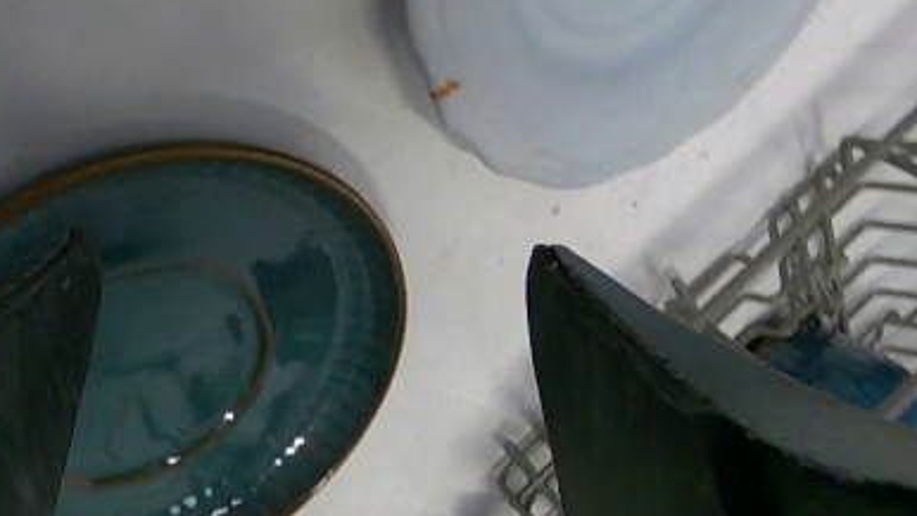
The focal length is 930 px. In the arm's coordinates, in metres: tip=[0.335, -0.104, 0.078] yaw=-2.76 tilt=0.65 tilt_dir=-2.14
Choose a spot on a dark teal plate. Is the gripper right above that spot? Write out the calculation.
Dark teal plate: pixel (253, 284)
Spot straight below the gripper: (159, 96)
Gap right in the picture: about 0.017 m
Gap up in the picture: about -0.053 m
Picture right, in the arm's axes = (cos(yaw), sin(yaw)) = (cos(-2.76), sin(-2.76)) = (-0.928, -0.372)
Picture up, in the arm's axes = (-sin(yaw), cos(yaw)) = (0.372, -0.928)
Move = gap right * picture right + gap up * picture up = 0.017 * (-0.928, -0.372) + (-0.053) * (0.372, -0.928) = (-0.035, 0.043) m
Goal = tip + move = (0.335, -0.104) + (-0.035, 0.043) = (0.300, -0.061) m
Length of the move = sqrt((-0.035)^2 + 0.043^2) = 0.055 m
Lined up (within 0.02 m)? 0.055 >= 0.02, so no
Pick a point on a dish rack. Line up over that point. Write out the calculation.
Dish rack: pixel (908, 238)
Spot straight below the gripper: (159, 96)
Gap right in the picture: about 0.347 m
Gap up in the picture: about -0.159 m
Picture right, in the arm's axes = (cos(yaw), sin(yaw)) = (cos(-2.76), sin(-2.76)) = (-0.928, -0.372)
Picture up, in the arm's axes = (-sin(yaw), cos(yaw)) = (0.372, -0.928)
Move = gap right * picture right + gap up * picture up = 0.347 * (-0.928, -0.372) + (-0.159) * (0.372, -0.928) = (-0.381, 0.018) m
Goal = tip + move = (0.335, -0.104) + (-0.381, 0.018) = (-0.046, -0.086) m
Length of the move = sqrt((-0.381)^2 + 0.018^2) = 0.381 m
Already lined up (within 0.02 m)? 0.381 >= 0.02, so no
